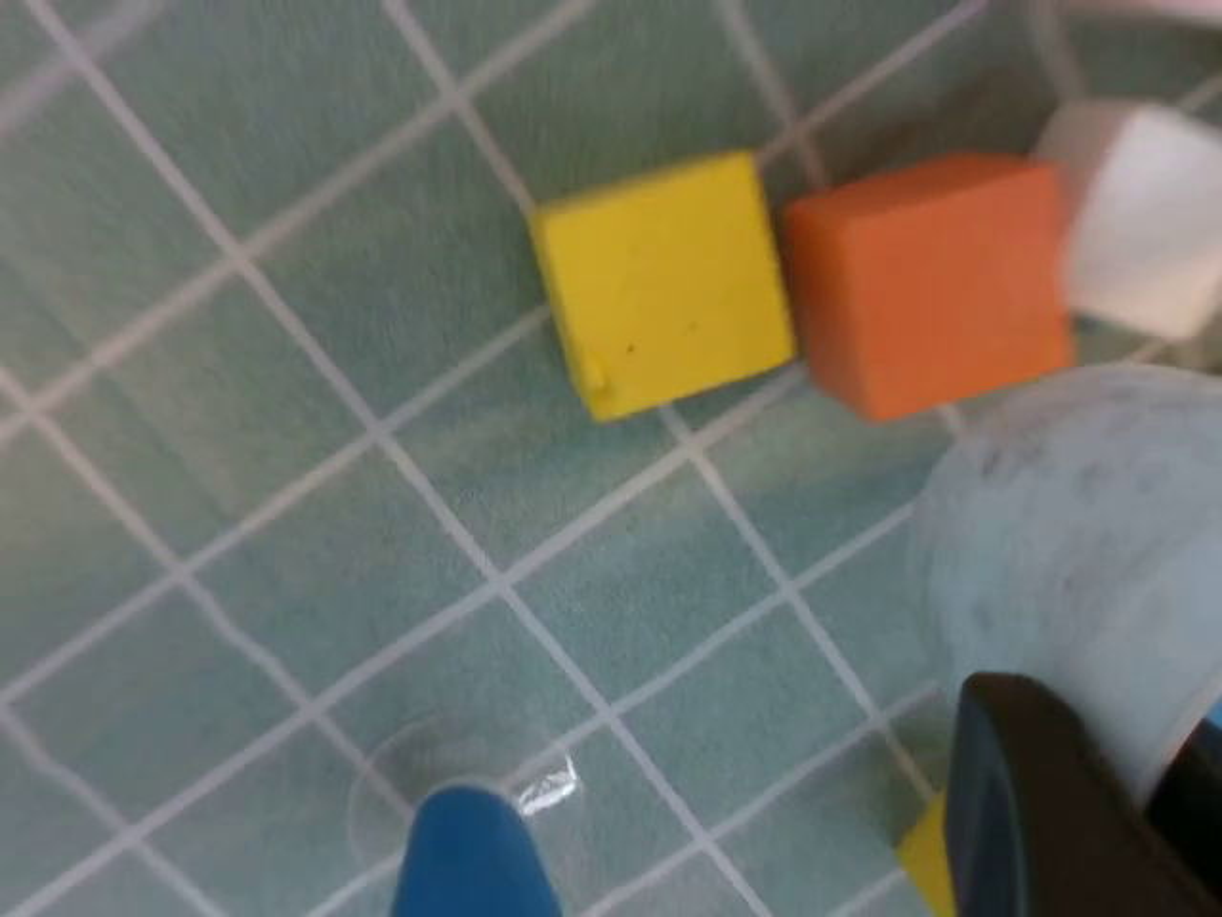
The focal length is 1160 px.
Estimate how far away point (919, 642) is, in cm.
26.0
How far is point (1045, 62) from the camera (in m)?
0.219
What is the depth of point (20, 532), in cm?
22.3
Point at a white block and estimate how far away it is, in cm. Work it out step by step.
Pixel: (1138, 163)
Opposite edges: (1128, 102), (1128, 325)
Size in the image = 325 − 102 = 223 px
Actual size ≈ 3.9 cm
Depth = focal length × actual size / size in the image = 1160 × 3.9 / 223 = 20.3 cm
